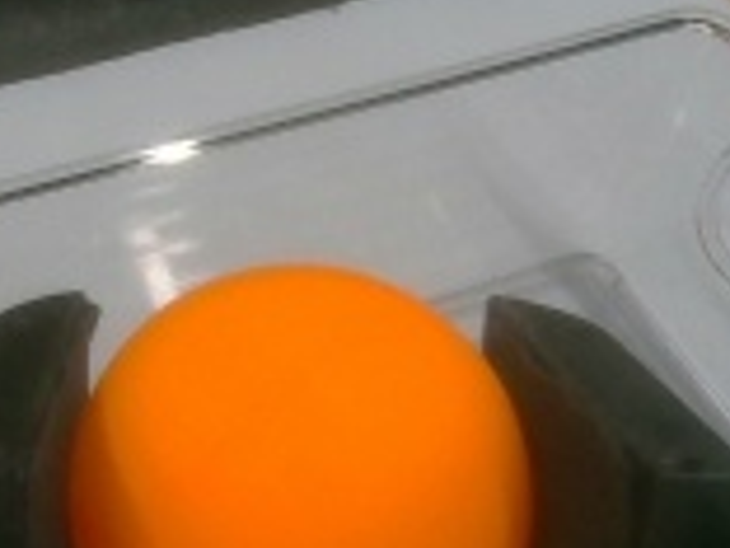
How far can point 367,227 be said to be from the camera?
9.10 inches

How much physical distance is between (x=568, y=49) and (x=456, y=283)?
6.8 cm

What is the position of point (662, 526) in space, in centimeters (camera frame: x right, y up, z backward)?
(2.0, -1.7, -7.3)

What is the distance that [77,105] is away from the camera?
28.6cm

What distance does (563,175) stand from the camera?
0.813ft

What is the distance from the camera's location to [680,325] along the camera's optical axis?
0.26 m

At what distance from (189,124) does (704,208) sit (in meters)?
0.14

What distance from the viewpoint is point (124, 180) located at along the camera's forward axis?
0.18m

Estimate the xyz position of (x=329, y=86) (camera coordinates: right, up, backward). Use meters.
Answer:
(-0.011, 0.056, -0.307)

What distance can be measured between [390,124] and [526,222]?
7.0cm

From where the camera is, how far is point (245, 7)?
1.40 metres

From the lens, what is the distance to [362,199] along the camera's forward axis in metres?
0.22

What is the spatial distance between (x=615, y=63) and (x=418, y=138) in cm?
4.3

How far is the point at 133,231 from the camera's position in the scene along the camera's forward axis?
18.9cm
